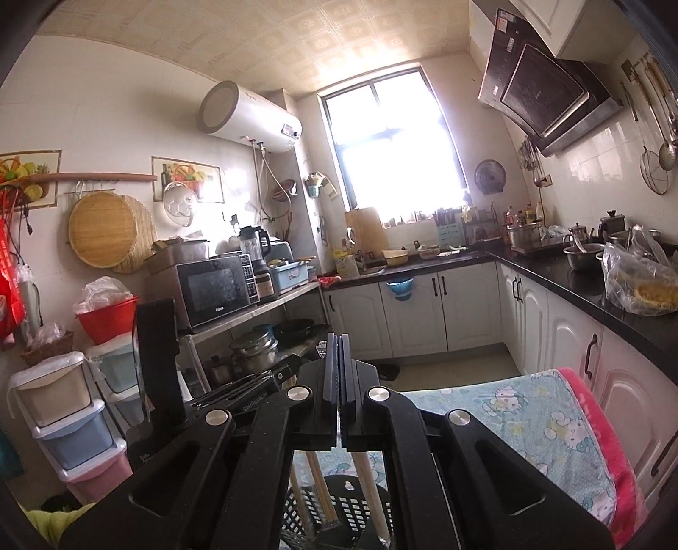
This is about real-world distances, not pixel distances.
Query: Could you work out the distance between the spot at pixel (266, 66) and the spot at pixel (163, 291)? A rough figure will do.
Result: ~2.0 m
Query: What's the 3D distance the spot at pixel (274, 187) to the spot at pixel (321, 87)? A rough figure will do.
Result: ~1.3 m
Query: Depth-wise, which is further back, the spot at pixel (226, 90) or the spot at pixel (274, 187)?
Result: the spot at pixel (274, 187)
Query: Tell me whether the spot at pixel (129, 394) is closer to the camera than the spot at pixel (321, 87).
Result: yes
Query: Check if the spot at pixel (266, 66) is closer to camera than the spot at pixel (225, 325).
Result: no
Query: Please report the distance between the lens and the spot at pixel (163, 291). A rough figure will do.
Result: ~0.9 m
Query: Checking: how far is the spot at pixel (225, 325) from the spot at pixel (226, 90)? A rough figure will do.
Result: ~1.5 m
